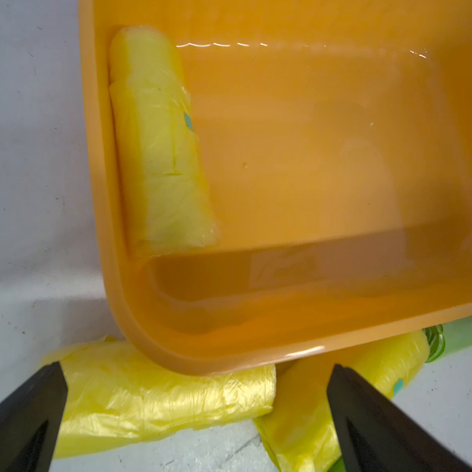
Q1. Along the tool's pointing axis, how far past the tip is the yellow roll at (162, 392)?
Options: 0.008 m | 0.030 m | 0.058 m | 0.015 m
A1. 0.030 m

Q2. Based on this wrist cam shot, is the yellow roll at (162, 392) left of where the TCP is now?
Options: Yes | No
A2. Yes

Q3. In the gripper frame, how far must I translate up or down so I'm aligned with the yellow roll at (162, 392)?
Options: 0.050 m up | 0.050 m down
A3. 0.050 m down

